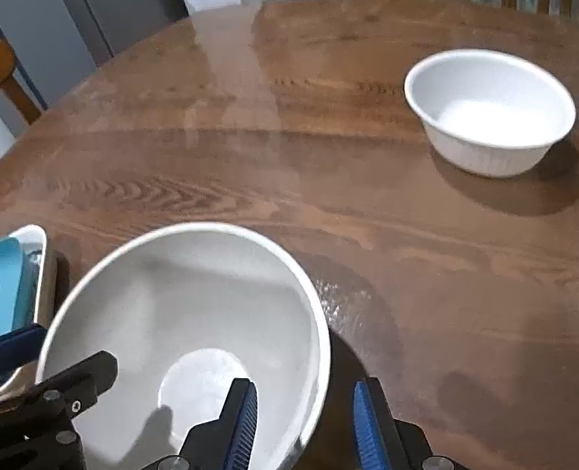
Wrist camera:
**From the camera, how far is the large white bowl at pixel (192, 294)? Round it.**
roughly 0.21 metres

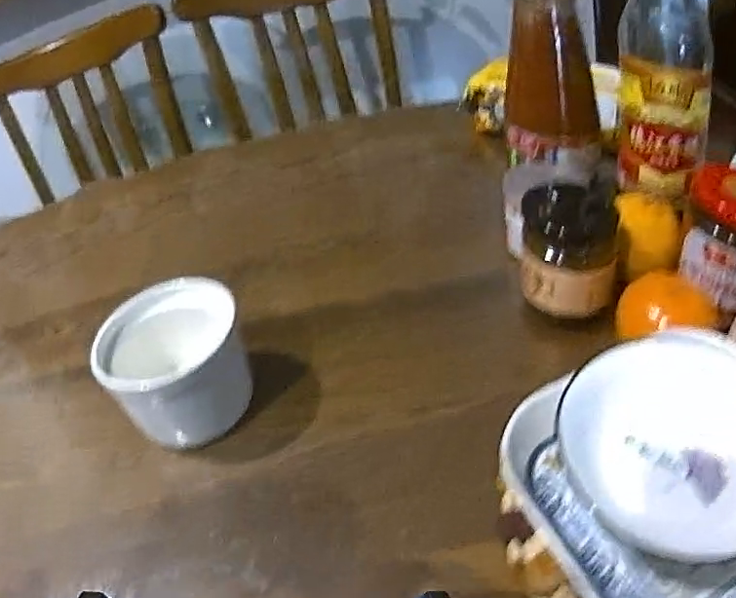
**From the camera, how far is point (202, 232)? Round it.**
roughly 0.51 metres

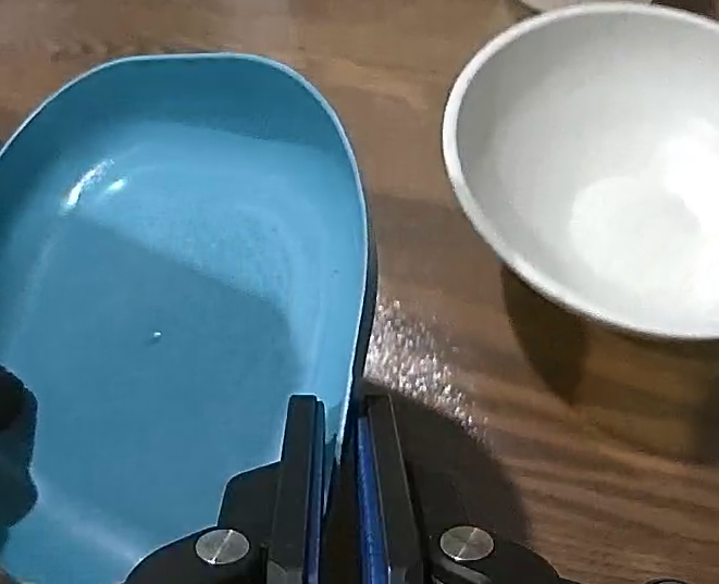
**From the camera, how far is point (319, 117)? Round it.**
roughly 0.15 metres

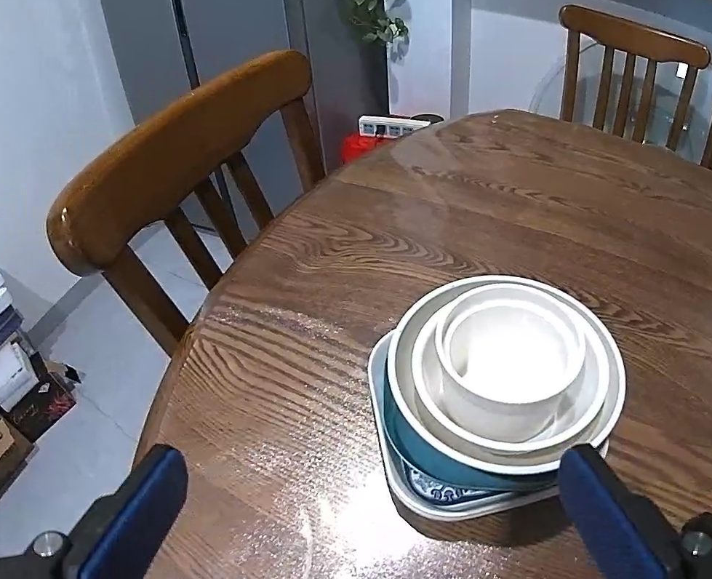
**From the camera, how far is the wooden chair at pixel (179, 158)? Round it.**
roughly 0.45 metres

